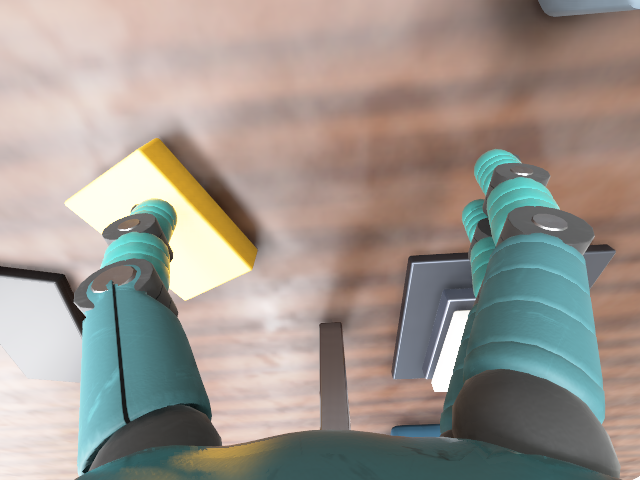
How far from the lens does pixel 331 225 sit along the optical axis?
0.609 ft

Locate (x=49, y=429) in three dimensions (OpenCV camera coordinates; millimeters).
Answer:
(-361, 253, 373)

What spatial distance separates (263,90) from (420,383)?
321 mm

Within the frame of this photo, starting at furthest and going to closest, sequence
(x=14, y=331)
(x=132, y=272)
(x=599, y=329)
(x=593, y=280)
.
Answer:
(x=599, y=329)
(x=14, y=331)
(x=593, y=280)
(x=132, y=272)

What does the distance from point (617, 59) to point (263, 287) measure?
9.39 inches

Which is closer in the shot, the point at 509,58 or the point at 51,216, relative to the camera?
the point at 509,58

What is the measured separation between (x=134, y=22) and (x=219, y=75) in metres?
0.039

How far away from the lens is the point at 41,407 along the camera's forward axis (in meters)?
0.336

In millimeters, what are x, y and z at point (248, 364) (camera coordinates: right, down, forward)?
(-73, 127, 284)

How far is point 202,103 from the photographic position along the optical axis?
142mm

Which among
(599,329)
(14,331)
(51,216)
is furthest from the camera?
(599,329)

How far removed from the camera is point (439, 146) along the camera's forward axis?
0.510 feet

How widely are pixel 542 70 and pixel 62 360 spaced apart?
1.363 feet

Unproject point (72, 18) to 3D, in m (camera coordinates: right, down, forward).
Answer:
(-0.108, -0.096, 0.122)

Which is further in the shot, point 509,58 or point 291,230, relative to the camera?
point 291,230

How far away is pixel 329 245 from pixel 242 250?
5.9 centimetres

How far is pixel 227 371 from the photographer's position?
291mm

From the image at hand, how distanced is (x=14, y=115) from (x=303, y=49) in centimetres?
15.3

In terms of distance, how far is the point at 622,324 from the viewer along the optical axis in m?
0.250

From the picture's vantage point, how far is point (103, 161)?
0.159m

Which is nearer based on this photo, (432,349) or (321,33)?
(321,33)

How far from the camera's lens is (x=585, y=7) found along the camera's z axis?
0.100 meters

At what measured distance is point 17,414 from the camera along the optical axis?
0.346m
